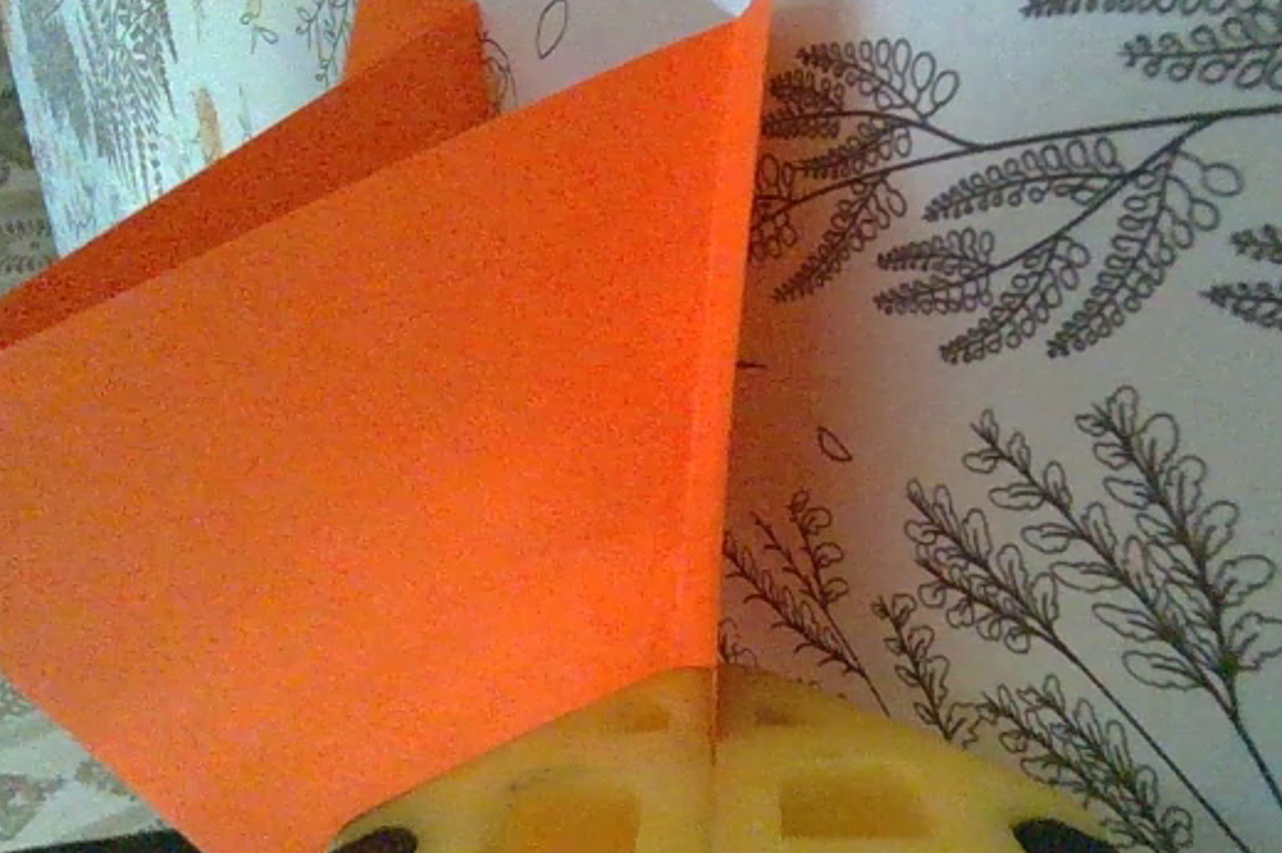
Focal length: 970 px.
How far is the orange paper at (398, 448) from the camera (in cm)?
9.1
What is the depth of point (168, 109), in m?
0.26
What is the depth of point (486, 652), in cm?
9.2
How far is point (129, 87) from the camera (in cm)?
29.2
